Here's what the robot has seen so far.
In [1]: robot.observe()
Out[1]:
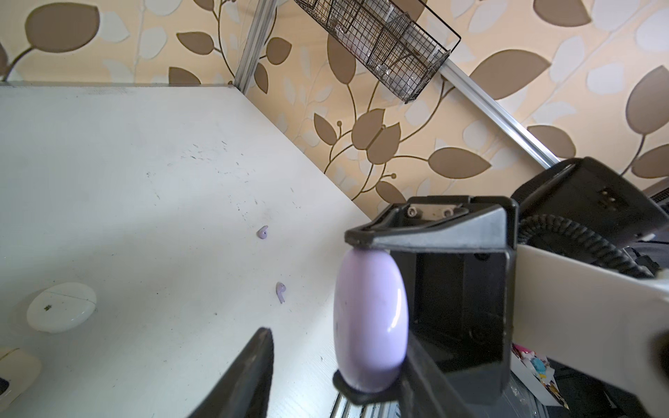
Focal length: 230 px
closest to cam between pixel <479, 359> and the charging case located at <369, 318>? The charging case located at <369, 318>
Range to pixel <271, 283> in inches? 16.5 inches
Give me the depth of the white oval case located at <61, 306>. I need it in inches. 9.7 inches
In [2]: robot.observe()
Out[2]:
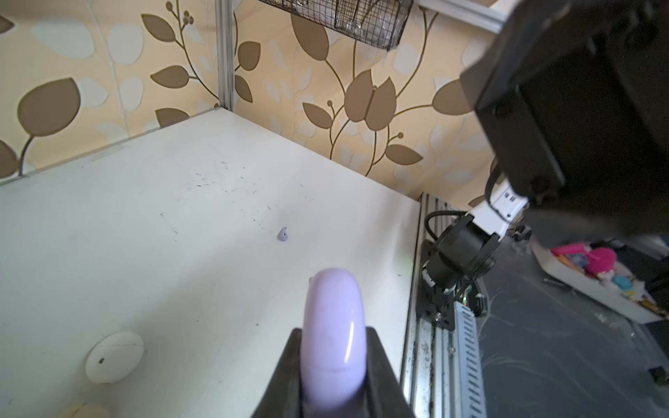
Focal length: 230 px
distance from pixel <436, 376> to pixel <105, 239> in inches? 21.9 inches
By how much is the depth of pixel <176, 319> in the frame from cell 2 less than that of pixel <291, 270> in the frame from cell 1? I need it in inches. 5.6 inches
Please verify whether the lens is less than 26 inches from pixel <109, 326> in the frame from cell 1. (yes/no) Yes
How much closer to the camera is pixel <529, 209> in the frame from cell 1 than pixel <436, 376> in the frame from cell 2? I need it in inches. 7.1 inches
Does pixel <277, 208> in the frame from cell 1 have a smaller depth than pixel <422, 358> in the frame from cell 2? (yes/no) No
